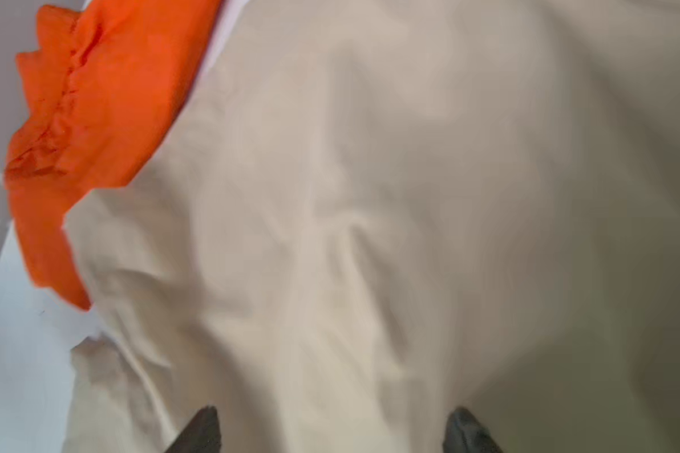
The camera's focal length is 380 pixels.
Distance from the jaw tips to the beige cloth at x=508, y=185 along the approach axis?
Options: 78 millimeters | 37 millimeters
78 millimeters
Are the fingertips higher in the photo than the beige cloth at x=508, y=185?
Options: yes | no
no
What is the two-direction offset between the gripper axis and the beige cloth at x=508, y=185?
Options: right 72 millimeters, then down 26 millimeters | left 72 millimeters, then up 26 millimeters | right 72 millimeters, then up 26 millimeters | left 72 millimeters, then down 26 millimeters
right 72 millimeters, then up 26 millimeters
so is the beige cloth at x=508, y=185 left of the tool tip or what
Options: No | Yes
No
